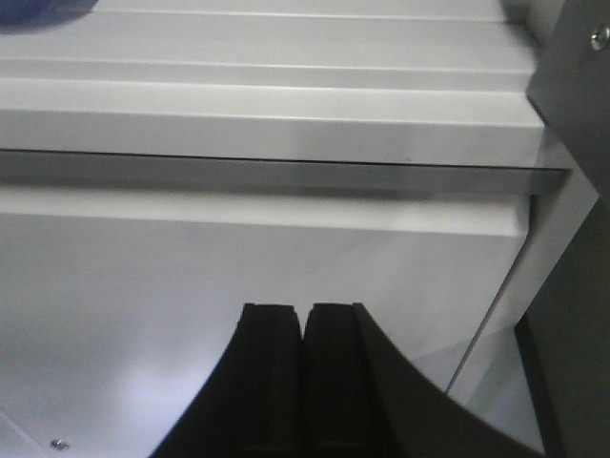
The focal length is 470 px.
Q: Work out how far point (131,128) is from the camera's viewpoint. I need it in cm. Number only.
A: 21.1
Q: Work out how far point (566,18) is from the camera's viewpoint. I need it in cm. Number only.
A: 19.7
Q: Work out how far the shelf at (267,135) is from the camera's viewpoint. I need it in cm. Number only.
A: 20.5
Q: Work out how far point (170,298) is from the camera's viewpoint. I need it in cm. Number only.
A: 28.9
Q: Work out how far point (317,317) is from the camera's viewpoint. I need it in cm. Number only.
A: 10.5
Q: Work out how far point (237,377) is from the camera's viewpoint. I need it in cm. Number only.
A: 8.2
